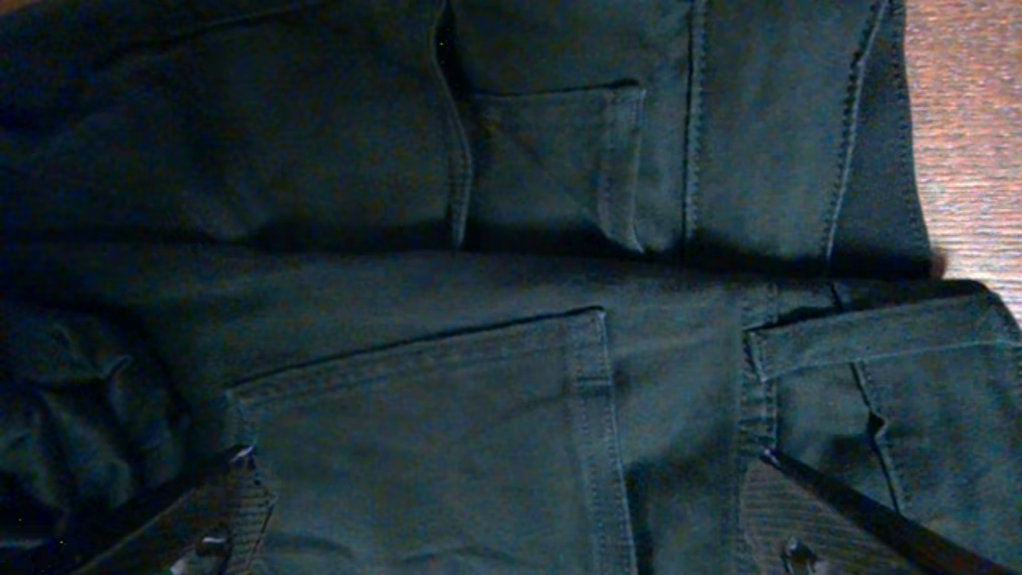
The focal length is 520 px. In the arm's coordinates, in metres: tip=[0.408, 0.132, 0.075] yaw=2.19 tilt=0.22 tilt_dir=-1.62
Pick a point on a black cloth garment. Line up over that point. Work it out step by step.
Black cloth garment: pixel (438, 245)
Spot straight below the gripper: (548, 327)
Offset right in the image ≈ -0.037 m
Offset up in the image ≈ 0.024 m
Image right, in the arm's axes = (cos(yaw), sin(yaw)) = (cos(2.19), sin(2.19)) = (-0.580, 0.814)
Image up, in the arm's axes = (-sin(yaw), cos(yaw)) = (-0.814, -0.580)
Move = offset right × image right + offset up × image up = -0.037 × (-0.580, 0.814) + 0.024 × (-0.814, -0.580) = (0.002, -0.044) m
New position = tip + move = (0.408, 0.132) + (0.002, -0.044) = (0.410, 0.088) m
Distance to move = √(0.002² + (-0.044)²) = 0.044 m
Lined up before the move (within 0.02 m)? 0.044 ≥ 0.02, so no
